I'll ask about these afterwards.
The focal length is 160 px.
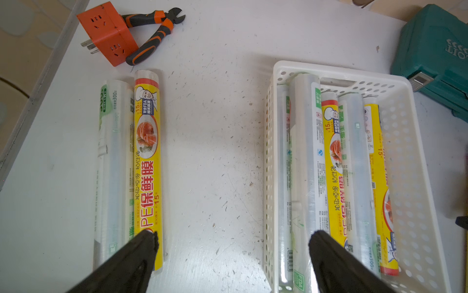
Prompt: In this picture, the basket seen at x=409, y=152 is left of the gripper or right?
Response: right

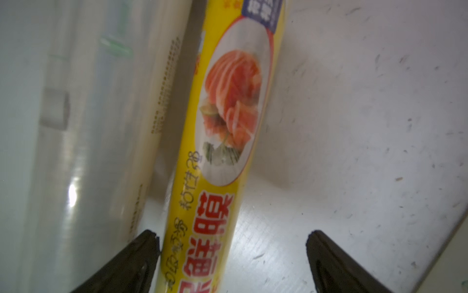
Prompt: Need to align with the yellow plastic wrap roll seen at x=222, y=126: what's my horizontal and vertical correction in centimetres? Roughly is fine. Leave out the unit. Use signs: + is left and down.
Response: (+0, -6)

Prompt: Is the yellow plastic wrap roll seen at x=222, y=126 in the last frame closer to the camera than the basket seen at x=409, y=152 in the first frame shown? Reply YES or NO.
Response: YES

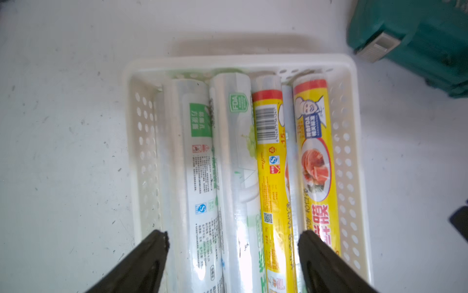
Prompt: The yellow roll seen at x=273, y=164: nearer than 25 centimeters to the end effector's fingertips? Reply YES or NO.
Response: YES

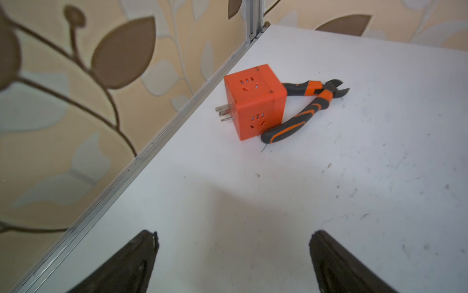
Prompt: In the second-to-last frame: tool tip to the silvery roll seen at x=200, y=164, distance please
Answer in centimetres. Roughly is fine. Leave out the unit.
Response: 8

